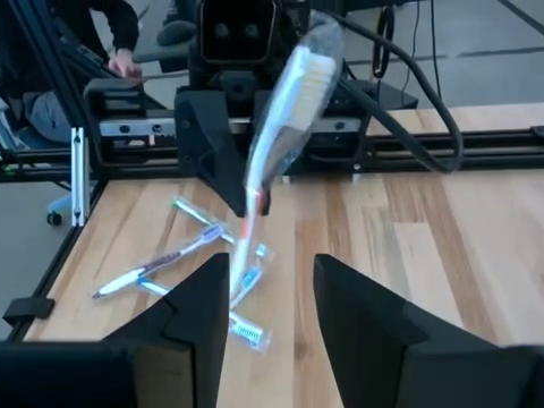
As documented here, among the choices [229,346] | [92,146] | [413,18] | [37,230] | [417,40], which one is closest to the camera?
[229,346]

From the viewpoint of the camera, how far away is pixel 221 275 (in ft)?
0.29

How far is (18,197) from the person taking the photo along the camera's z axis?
1884mm

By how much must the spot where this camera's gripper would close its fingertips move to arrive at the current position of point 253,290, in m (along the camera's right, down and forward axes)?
(-0.024, 0.086, 0.335)

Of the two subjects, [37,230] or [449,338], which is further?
[37,230]

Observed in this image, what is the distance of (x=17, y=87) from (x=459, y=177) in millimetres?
1354

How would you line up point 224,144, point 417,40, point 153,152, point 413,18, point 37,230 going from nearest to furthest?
point 224,144 < point 153,152 < point 37,230 < point 417,40 < point 413,18

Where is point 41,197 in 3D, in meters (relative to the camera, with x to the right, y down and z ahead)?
(-1.252, -0.034, 1.874)

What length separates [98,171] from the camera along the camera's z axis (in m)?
0.61

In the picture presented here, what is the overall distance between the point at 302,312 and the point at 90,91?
0.32 m

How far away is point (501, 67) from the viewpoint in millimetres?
2625

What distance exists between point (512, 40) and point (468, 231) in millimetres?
3100

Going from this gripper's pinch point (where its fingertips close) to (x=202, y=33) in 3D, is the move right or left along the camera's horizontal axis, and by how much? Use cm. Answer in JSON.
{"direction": "left", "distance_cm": 4.2}

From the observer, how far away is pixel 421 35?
3.09 metres

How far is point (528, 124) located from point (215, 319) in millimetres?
723

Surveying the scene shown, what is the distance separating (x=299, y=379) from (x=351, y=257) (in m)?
0.17

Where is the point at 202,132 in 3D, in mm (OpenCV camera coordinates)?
(-40, -41, 207)

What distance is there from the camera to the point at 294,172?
588 mm

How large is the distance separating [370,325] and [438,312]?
1.286ft

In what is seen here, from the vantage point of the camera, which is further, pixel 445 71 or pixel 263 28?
pixel 445 71

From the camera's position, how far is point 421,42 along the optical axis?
300.7cm

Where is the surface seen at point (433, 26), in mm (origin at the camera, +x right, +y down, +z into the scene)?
(1348, -1492, 3215)

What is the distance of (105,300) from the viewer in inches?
17.42

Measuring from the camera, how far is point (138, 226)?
534 millimetres

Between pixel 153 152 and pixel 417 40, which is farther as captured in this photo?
pixel 417 40

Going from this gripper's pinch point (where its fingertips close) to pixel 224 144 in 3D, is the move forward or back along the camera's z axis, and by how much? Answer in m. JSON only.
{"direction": "forward", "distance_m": 0.093}

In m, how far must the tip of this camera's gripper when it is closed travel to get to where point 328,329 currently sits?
0.03
